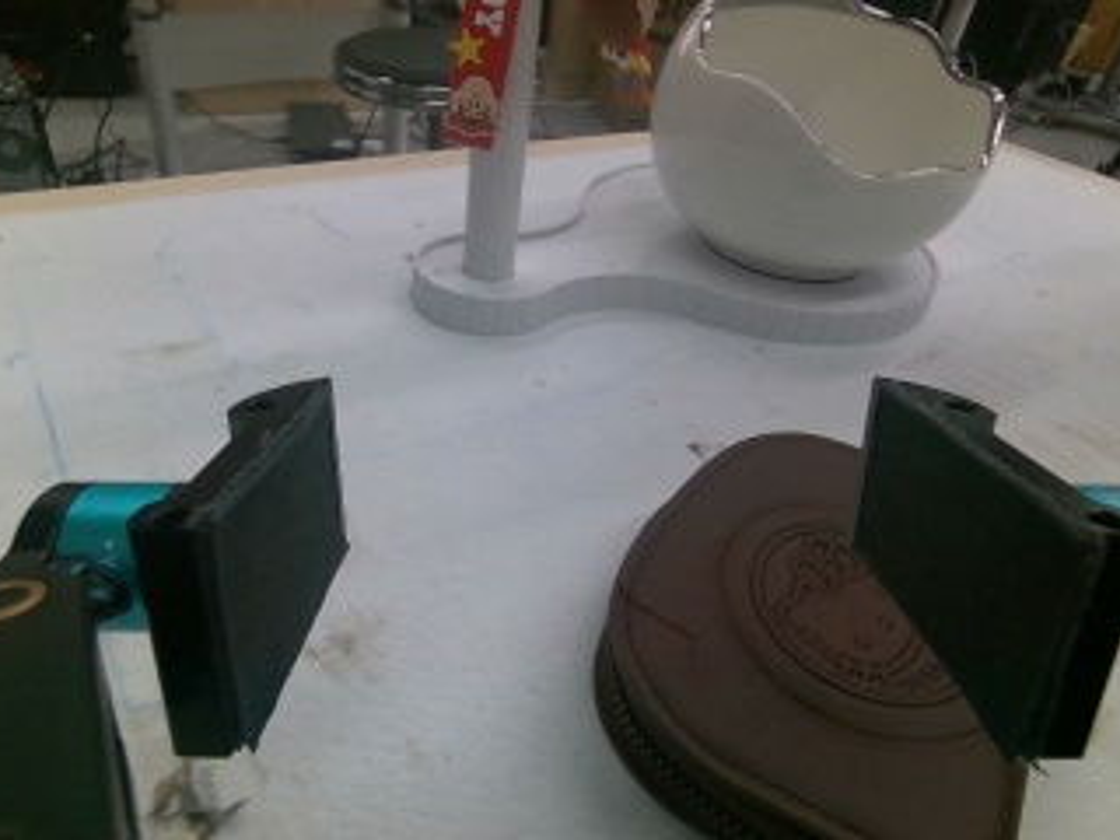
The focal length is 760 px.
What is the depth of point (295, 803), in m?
0.14
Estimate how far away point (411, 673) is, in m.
0.17
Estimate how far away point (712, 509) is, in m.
0.18
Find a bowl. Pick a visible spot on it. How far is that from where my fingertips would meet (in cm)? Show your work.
Where the fingertips would meet: pixel (597, 470), depth ≈ 11.4 cm
Bowl: pixel (817, 166), depth ≈ 26.6 cm
Ahead = object depth − fingertip depth = 26.6 − 11.4 = 15.2 cm
Right of the fingertips ≈ 9.0 cm
Down from the fingertips ≈ -9.7 cm
Straight-line distance = √(ahead² + right² + down²) = √(15.2² + 9.0² + (-9.7)²) = 20.2 cm
